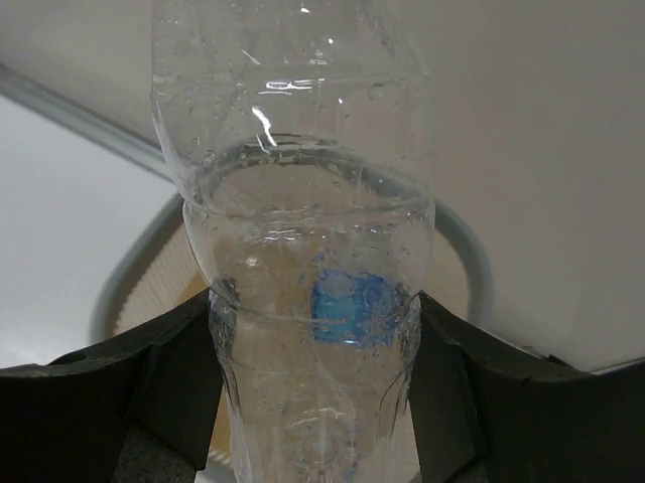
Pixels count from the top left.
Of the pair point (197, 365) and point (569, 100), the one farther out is point (569, 100).
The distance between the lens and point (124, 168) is 62 centimeters.
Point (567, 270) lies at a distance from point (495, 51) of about 28 centimeters.
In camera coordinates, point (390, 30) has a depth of 34 centimeters.
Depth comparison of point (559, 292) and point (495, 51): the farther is point (559, 292).
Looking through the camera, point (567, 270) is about 47 centimeters away.
